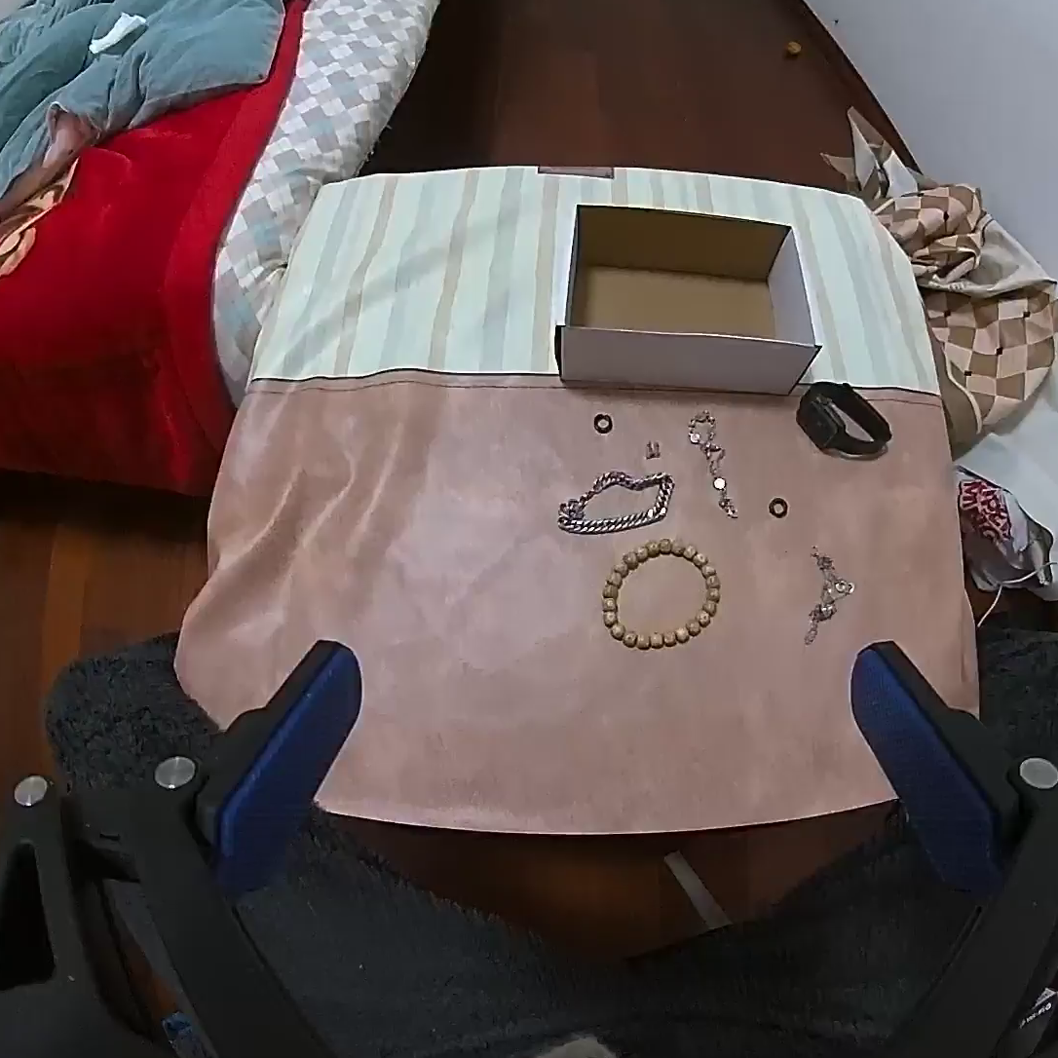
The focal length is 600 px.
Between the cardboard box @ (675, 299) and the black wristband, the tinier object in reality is the black wristband.
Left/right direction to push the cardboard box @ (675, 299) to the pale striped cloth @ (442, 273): left.
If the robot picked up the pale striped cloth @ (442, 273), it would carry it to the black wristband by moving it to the right in the frame.
